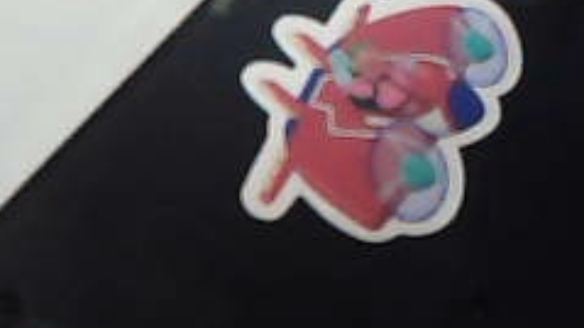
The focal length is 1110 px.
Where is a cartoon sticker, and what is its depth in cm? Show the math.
Pixel: (392, 84)
Endpoints: (267, 115), (499, 115)
Size in pixels = 499 - 267 = 232 px
Real size ~ 3.3 cm
Depth = focal length * real size / size in pixels = 1110 * 3.3 / 232 = 15.8 cm
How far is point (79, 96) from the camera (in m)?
0.173
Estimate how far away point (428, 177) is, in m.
0.147
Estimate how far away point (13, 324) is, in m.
0.123
